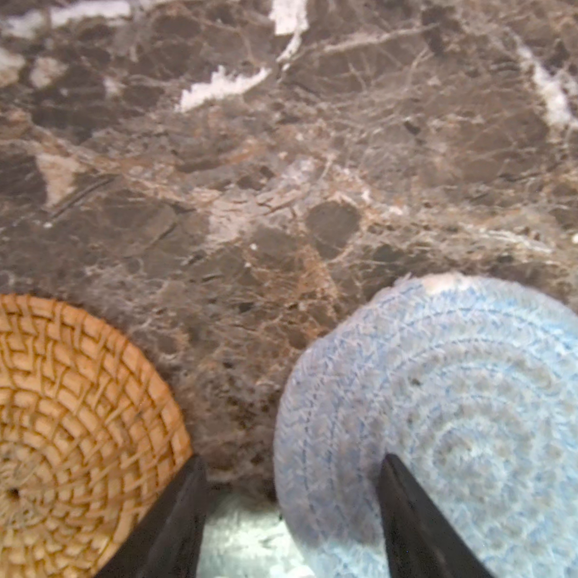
Where is the blue-grey woven coaster seen at (464,376) left-right relative to the gripper fingers, and how far?
[1] 2 inches left
[2] 2 inches right
Answer: [2] 2 inches right
Distance of the orange woven coaster seen at (14,440) from the lens?
[1] 6 inches
[2] 4 inches
Answer: [2] 4 inches
Calculate the end-effector-frame translation, excluding approach, that aligns the gripper with the orange woven coaster seen at (14,440).
[1] 3 inches left, 0 inches up
[2] 3 inches right, 0 inches up
Answer: [1] 3 inches left, 0 inches up
